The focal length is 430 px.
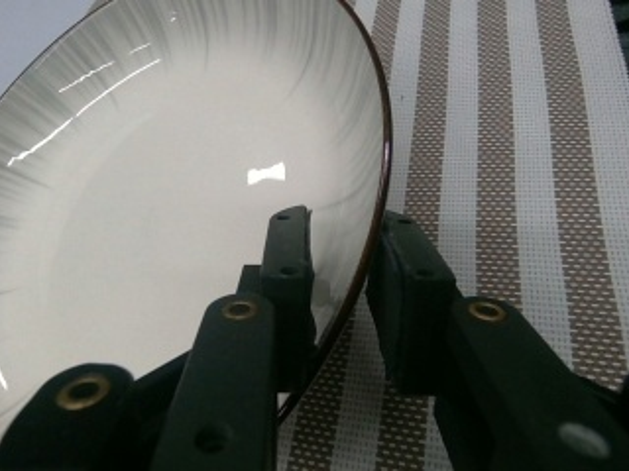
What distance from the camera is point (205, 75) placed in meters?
0.166

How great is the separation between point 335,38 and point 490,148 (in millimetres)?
64

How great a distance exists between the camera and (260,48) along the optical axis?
15.4 cm

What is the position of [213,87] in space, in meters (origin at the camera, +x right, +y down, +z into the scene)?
(-0.039, -0.058, 0.165)

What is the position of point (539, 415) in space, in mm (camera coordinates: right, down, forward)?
(25, 20, 48)

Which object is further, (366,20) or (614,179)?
(366,20)

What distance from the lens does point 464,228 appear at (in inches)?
5.18

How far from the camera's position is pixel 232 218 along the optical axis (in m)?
0.142

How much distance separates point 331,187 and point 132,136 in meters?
0.101

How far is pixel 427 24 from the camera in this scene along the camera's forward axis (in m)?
0.186

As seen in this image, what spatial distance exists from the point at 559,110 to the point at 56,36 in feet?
1.043

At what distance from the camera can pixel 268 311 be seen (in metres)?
0.068

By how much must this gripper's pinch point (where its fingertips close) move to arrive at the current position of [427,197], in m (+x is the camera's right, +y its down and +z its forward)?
(0.030, -0.019, 0.028)

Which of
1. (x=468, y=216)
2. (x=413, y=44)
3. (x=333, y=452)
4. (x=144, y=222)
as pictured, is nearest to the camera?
(x=333, y=452)

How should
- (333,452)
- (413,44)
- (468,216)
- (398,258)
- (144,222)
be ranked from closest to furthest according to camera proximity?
(398,258) < (333,452) < (468,216) < (144,222) < (413,44)

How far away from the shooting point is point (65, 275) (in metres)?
0.159

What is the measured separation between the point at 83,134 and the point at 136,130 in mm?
24

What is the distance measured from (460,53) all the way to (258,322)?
0.152m

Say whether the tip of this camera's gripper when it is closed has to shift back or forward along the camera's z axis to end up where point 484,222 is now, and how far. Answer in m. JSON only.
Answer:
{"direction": "forward", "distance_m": 0.018}

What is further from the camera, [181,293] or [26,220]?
[26,220]

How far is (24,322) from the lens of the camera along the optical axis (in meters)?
0.150

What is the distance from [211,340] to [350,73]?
0.083 meters

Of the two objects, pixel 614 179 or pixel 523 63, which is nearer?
pixel 614 179

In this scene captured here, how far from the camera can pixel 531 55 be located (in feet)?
0.528

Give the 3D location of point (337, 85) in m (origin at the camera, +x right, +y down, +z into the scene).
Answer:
(0.007, -0.044, 0.124)

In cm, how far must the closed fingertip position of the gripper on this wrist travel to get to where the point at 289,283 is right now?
4.1

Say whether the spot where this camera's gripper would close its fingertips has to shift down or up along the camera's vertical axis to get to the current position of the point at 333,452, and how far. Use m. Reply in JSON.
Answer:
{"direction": "down", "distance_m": 0.050}
